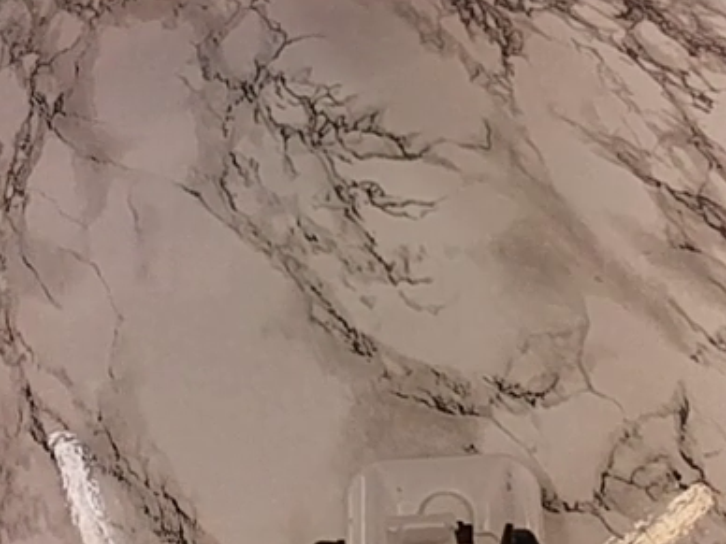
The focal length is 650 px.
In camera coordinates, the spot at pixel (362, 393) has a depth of 18.5 cm.
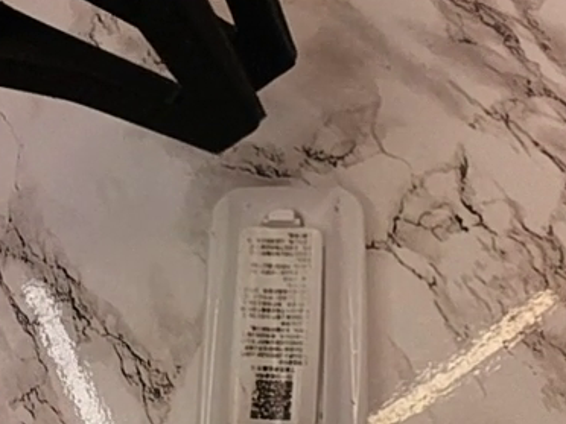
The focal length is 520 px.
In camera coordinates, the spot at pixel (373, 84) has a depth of 20.1 cm.
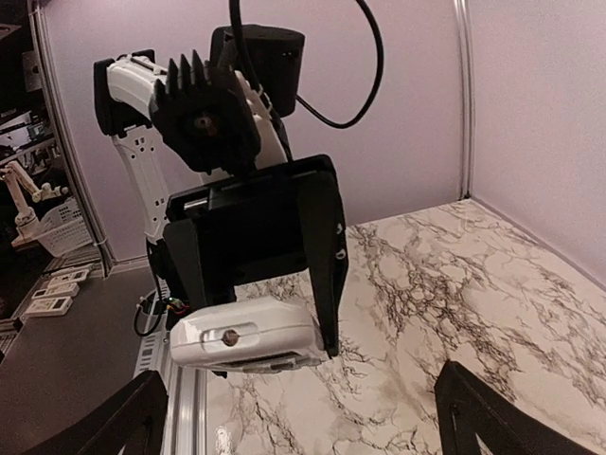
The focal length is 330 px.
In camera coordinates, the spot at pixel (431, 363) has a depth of 39.9 cm.
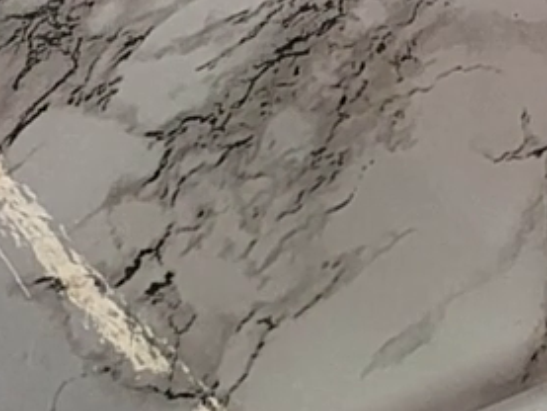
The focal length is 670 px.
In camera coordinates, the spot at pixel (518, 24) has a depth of 17.8 cm.
